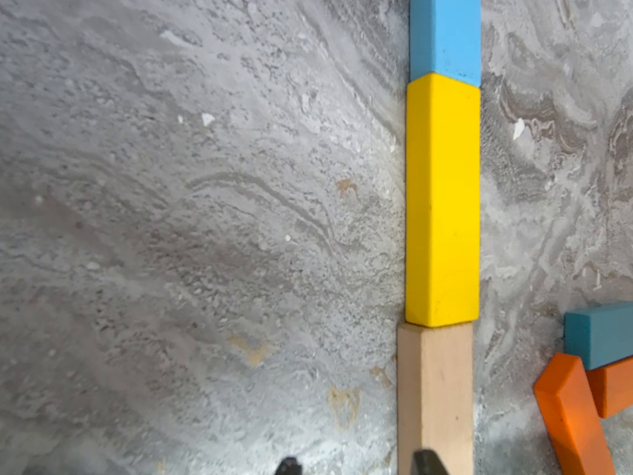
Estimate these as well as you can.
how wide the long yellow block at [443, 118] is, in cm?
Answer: roughly 3.0 cm
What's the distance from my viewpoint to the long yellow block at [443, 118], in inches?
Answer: About 6.0 in.
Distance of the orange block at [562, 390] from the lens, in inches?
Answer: Around 8.1 in.
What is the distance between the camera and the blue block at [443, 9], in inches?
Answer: Its depth is about 6.0 in.
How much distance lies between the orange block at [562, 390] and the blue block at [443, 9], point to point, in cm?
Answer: The distance is about 17.9 cm.
